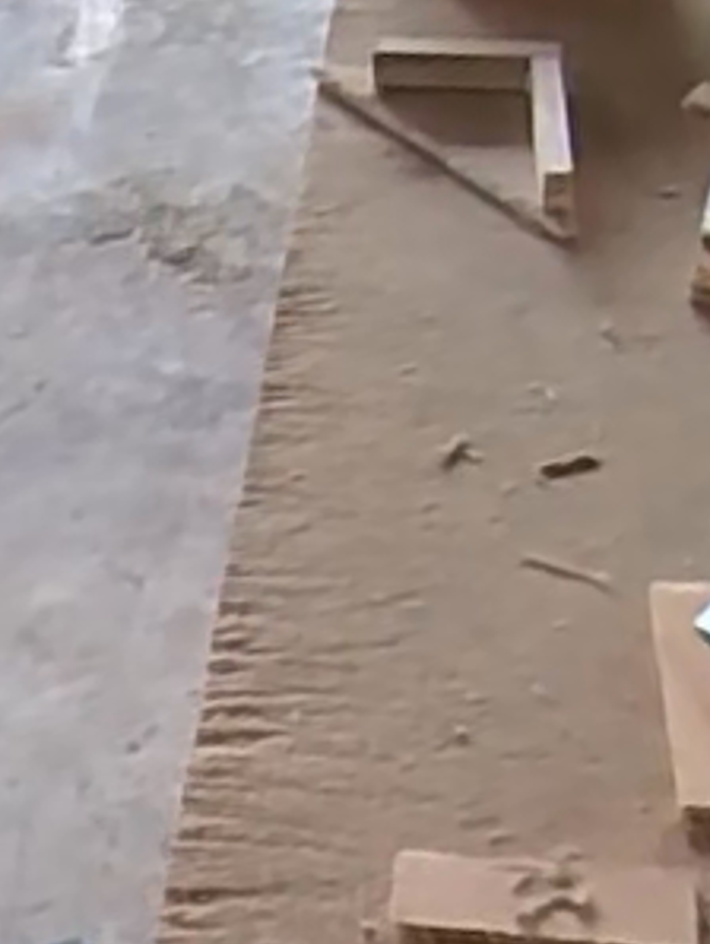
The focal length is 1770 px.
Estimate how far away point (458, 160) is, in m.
0.658
